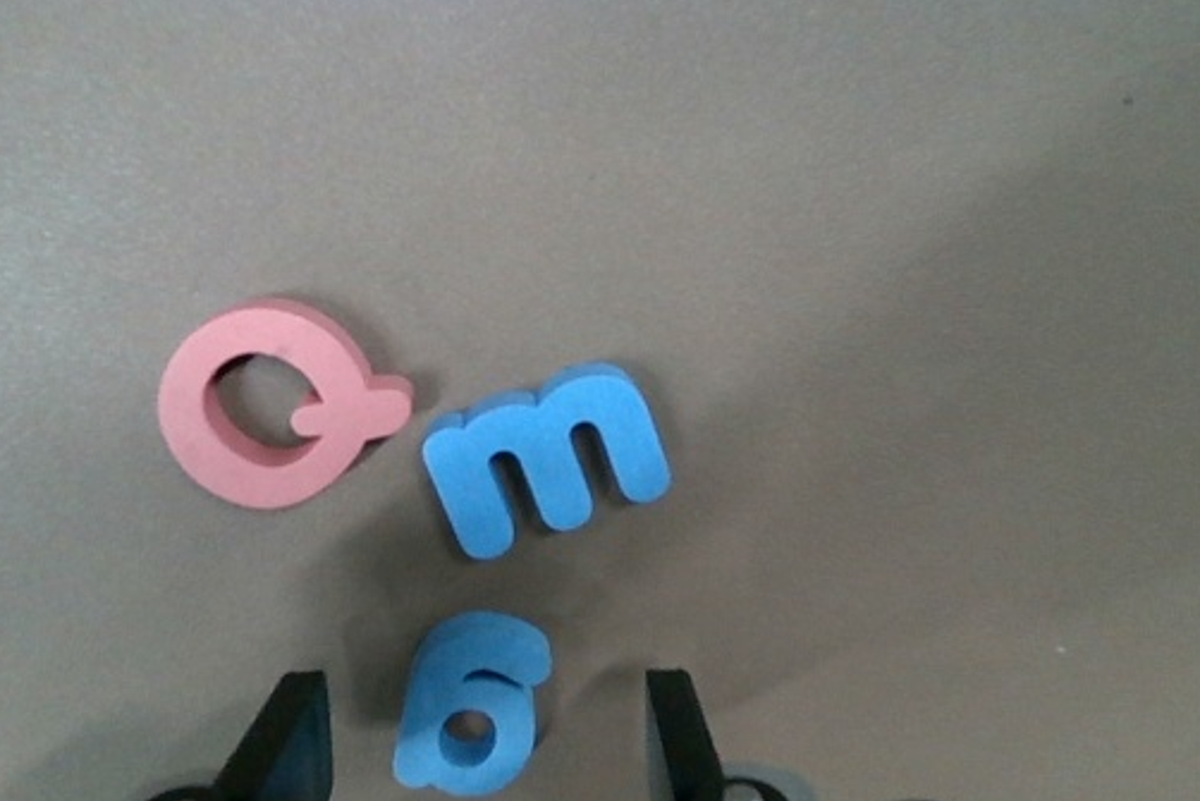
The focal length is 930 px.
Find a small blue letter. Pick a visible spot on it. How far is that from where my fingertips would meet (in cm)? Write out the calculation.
Where the fingertips would meet: at (487, 709), depth ~ 16.4 cm
Small blue letter: at (472, 704), depth ~ 16.1 cm
Ahead = object depth - fingertip depth = 16.1 - 16.4 = -0.3 cm
Right of the fingertips ~ -0.2 cm
Down from the fingertips ~ -0.2 cm
Total distance = sqrt(ahead**2 + right**2 + down**2) = sqrt((-0.3)**2 + (-0.2)**2 + (-0.2)**2) = 0.4 cm
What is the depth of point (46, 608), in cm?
16.0
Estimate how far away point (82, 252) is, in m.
0.14
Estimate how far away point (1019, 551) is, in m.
0.17
